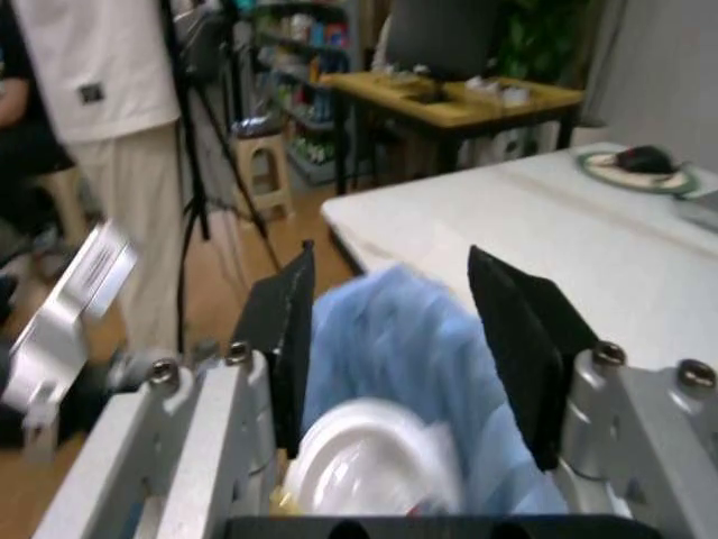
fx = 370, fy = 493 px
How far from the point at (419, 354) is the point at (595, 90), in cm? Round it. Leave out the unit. 280
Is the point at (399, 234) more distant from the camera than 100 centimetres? No
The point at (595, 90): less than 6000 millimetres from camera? Yes
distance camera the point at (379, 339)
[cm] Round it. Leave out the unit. 24
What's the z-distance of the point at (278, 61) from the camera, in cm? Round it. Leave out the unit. 380
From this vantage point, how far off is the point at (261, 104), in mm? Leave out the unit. 4325
